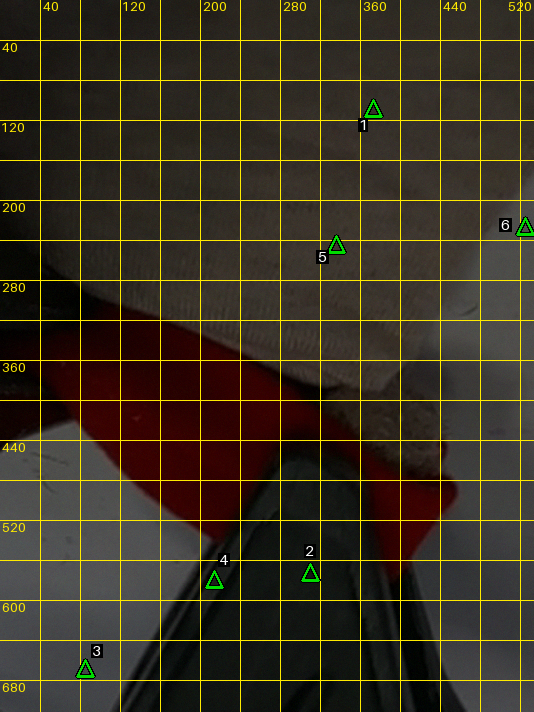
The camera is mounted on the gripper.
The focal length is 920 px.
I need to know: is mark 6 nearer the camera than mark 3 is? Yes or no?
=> yes
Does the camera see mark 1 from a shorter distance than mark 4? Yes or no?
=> yes
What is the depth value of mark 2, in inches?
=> That's 5.2 inches.
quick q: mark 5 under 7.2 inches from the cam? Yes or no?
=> yes
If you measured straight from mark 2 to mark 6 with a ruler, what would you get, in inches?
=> I get 2.2 inches.
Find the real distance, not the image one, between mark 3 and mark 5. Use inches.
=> Around 13.7 inches, point to point.
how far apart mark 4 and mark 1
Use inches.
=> Somewhere around 2.8 inches.
